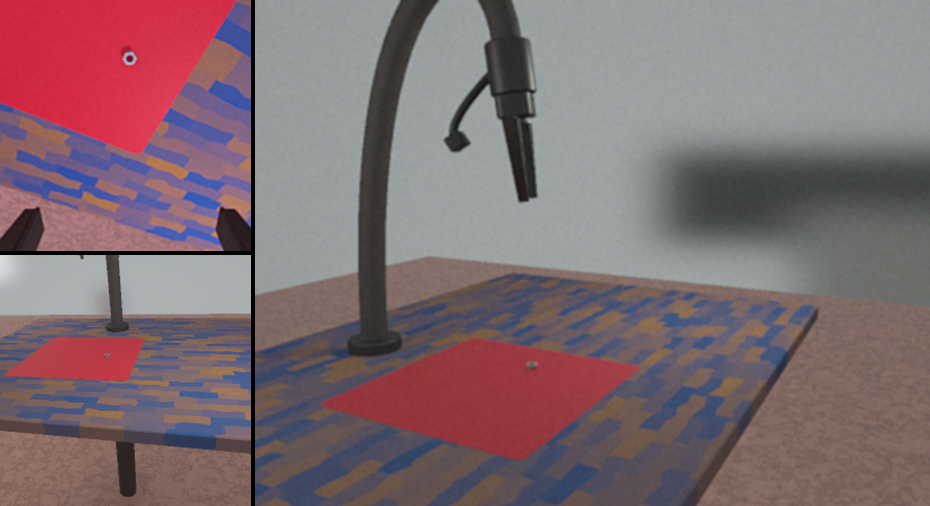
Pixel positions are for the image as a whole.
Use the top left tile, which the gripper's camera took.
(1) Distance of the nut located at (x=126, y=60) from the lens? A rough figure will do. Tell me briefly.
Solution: Roughly 0.34 metres from the viewpoint.
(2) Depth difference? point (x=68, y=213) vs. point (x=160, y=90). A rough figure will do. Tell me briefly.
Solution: Looks like 1.49 metres.
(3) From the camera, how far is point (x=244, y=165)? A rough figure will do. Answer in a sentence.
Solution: It's roughly 0.44 metres from the lens.
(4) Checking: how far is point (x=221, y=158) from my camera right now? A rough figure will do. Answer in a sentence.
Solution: Its depth is about 0.43 metres.
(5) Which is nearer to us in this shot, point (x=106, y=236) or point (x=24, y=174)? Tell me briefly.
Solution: Closer: point (x=24, y=174)
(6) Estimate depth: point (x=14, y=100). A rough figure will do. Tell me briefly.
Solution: Close to 0.38 metres.
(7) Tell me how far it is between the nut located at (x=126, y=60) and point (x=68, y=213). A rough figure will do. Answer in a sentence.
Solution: It's about 1.76 metres.
